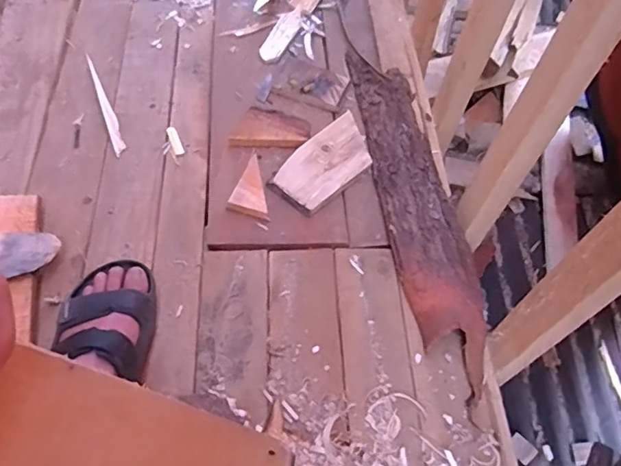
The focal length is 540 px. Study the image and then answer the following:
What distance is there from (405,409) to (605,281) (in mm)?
276

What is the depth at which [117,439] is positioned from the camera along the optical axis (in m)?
0.246

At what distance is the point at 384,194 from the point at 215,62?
1.255ft

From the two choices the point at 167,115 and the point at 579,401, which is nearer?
the point at 167,115

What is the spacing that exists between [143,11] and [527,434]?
3.655 ft

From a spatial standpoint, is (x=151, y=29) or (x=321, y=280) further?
(x=151, y=29)

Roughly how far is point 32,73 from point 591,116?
1287 millimetres

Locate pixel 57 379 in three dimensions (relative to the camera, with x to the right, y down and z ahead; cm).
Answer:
(-9.4, 5.4, 20.2)

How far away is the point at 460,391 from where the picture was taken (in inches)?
25.59

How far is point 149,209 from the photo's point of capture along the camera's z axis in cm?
74.9

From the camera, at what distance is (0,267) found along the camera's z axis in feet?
2.119

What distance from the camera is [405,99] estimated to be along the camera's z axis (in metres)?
0.876

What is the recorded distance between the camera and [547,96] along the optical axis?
55.5 centimetres

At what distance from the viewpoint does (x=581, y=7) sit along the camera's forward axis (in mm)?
493

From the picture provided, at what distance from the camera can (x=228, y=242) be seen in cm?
73.7

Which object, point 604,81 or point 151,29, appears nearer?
point 151,29

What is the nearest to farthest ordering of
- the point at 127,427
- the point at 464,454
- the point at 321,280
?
the point at 127,427, the point at 464,454, the point at 321,280

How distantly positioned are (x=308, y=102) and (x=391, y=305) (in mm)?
355

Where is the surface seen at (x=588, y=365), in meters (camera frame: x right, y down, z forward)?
(0.624, 0.298, 1.224)

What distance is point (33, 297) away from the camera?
65.8 cm

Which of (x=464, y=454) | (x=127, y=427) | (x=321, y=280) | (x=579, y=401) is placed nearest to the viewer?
(x=127, y=427)

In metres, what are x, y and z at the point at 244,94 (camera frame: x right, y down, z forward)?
(-0.107, -0.222, 0.877)

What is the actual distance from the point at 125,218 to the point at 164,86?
10.10 inches
